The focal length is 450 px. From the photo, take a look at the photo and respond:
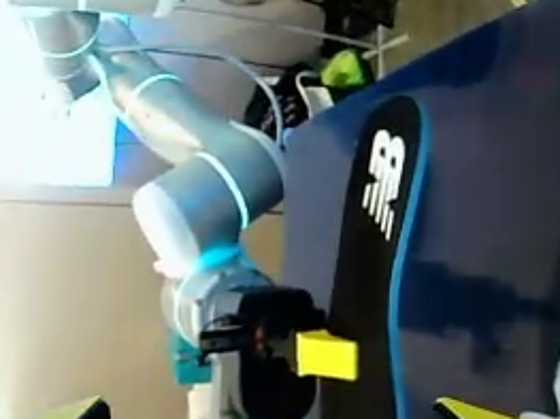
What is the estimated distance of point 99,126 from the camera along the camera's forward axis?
1839mm

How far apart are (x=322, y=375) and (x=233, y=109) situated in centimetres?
211.1

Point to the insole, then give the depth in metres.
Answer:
[369, 313], 0.231 metres

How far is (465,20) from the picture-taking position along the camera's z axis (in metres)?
1.532

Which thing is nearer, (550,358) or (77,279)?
(550,358)

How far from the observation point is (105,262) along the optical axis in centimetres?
227.5

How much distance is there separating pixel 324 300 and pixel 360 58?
1.650m

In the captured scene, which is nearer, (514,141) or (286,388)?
(286,388)

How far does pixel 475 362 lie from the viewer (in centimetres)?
49.9

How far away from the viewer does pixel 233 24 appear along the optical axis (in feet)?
6.987

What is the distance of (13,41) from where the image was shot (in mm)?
1479

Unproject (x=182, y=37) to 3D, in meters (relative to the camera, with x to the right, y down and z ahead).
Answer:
(-0.474, -0.850, 2.062)

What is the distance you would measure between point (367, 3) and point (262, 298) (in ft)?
7.043

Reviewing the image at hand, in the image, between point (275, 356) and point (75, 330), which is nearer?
point (275, 356)

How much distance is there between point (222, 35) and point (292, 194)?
4.552 ft

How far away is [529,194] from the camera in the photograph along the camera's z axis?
44.9 cm

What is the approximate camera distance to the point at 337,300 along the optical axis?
0.882 ft

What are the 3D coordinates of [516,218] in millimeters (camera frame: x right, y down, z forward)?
(270, 7, 466)
